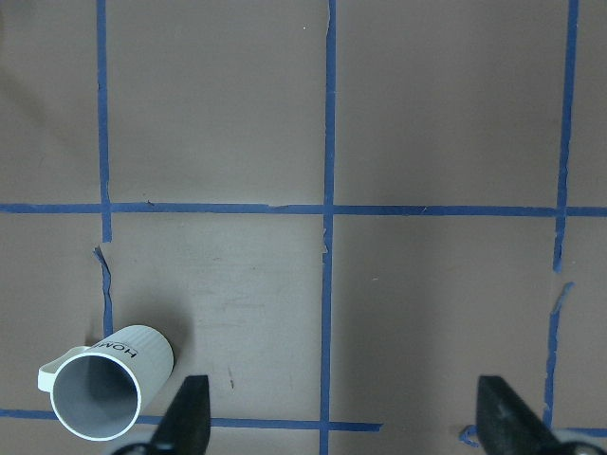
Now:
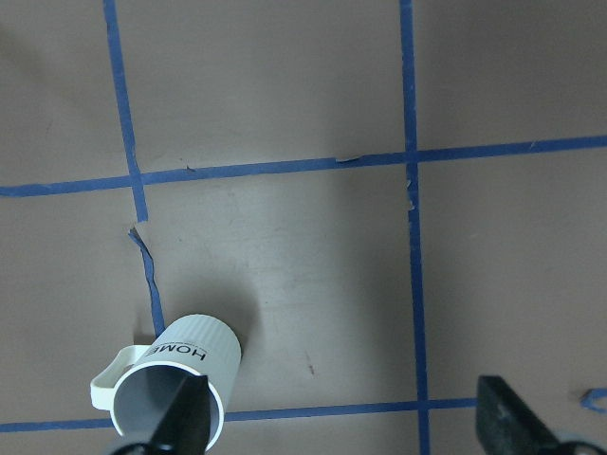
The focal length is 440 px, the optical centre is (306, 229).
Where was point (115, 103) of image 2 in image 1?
[97, 146]
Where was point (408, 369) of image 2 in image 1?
[315, 391]
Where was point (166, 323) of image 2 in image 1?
[114, 330]
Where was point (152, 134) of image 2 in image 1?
[123, 172]
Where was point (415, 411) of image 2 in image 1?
[317, 431]
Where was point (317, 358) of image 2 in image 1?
[238, 374]
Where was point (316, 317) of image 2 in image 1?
[240, 337]
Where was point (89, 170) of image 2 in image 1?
[69, 196]
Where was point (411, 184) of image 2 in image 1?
[326, 232]
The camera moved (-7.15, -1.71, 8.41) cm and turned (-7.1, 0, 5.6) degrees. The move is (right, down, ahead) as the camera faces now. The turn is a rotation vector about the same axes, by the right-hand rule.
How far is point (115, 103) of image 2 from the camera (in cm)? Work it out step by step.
Match in image 1: (97, 146)
Lens distortion: small
Without the rotation = (97, 146) rotated by (7.1, 0, -5.6) degrees = (81, 110)
Shift in x = 81 - 115 = -34 px
Pixels from centre = 81 - 306 = -225 px
Depth = (focal length * move right - pixels from centre * move ahead) / shift = (440 * (-7.15) - (-225) * 8.41) / (-34) = (-3146 - (-1892.25)) / (-34) = -1253.75 / (-34) = 36.9 cm
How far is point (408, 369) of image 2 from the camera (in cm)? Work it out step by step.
Match in image 1: (315, 391)
Lens distortion: small
Without the rotation = (315, 391) rotated by (7.1, 0, -5.6) degrees = (327, 330)
Shift in x = 327 - 408 = -81 px
Pixels from centre = 327 - 306 = 21 px
Depth = (focal length * move right - pixels from centre * move ahead) / shift = (440 * (-7.15) - 21 * 8.41) / (-81) = (-3146 - 176.61) / (-81) = -3322.61 / (-81) = 41.0 cm
